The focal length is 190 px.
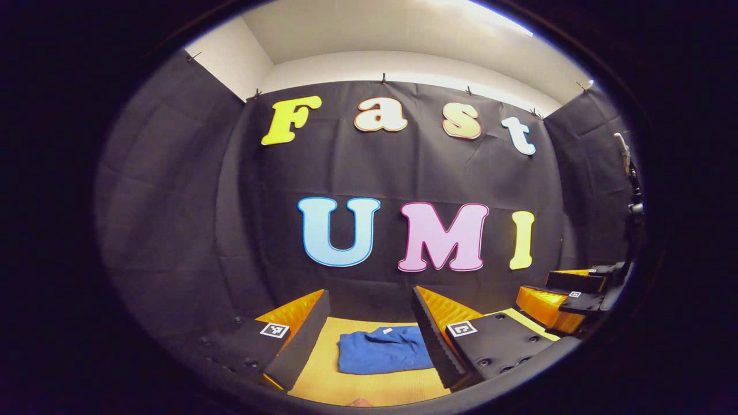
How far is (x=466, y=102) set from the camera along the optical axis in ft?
2.012

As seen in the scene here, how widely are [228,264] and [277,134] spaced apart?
76.8cm

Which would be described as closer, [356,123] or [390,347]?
[390,347]

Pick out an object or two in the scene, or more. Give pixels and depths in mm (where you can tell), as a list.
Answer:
- blue garment [383, 350]: 439 mm
- wooden table [369, 385]

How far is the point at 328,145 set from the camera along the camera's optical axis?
692mm

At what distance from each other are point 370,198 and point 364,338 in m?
0.595

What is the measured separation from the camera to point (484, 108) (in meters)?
0.599

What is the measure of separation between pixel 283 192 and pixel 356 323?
707 mm

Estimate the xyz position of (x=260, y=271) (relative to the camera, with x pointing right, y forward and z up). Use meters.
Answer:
(-0.531, 0.747, -0.327)

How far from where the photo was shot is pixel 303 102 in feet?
2.330

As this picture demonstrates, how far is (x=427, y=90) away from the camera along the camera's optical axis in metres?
0.635

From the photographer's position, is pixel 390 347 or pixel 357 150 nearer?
pixel 390 347

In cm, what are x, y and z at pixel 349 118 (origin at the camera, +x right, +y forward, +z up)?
(-8.2, 68.1, 45.2)

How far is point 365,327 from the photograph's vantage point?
63.7 centimetres

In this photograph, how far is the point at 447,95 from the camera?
62.4cm

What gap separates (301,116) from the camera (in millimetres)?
710

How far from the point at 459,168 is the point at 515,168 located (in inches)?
10.78
